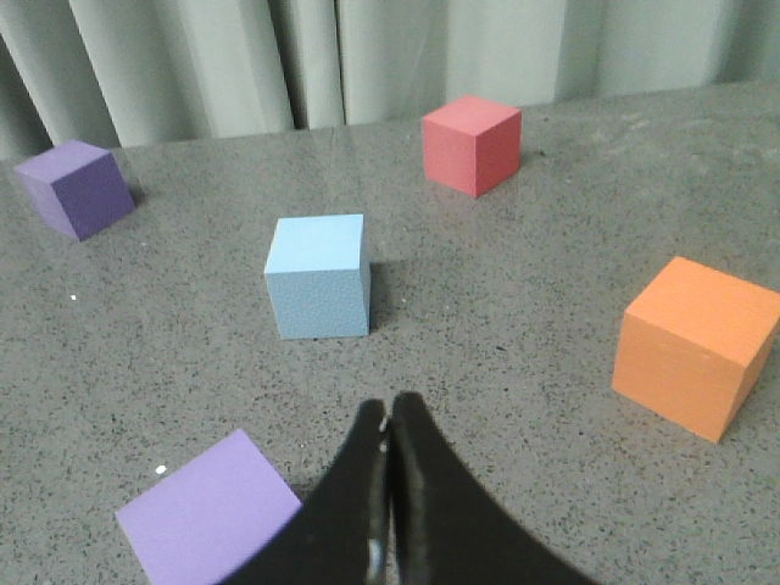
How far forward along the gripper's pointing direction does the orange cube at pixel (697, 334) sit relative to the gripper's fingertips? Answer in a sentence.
The approach depth from the fingertips to the orange cube at pixel (697, 334) is about 16.8 centimetres.
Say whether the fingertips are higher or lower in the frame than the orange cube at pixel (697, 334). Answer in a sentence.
The fingertips are lower in the frame.
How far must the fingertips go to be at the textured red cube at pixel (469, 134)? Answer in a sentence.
Measured at the fingertips, my distance to the textured red cube at pixel (469, 134) is 40.8 centimetres.
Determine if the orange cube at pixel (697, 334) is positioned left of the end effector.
no
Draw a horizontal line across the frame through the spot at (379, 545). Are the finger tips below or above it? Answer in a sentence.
The finger tips appear above the spot at (379, 545) in the frame.
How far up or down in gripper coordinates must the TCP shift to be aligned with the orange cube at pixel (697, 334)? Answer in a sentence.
The TCP, moving up or down in the gripper frame to center on the orange cube at pixel (697, 334), needs to go 5.7 centimetres down.
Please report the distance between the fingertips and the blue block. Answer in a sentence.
The gap from the gripper tips to the blue block is around 26.1 centimetres.
